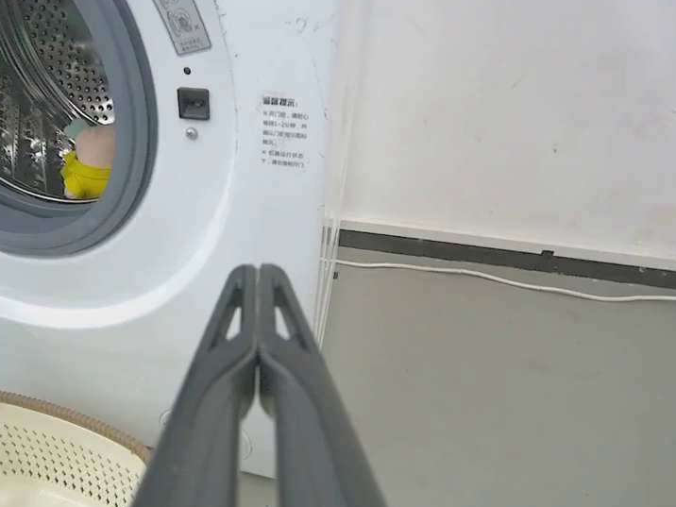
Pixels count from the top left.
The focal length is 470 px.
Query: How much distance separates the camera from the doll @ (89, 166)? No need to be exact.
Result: 511 mm
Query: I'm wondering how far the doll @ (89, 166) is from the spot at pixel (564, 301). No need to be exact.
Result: 836 mm
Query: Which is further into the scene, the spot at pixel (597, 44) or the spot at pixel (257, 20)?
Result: the spot at pixel (597, 44)
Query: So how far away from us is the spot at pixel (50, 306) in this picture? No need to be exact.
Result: 449 mm
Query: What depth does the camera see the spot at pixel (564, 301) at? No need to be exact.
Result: 924 mm
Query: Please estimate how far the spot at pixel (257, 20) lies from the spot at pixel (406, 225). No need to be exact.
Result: 719 mm
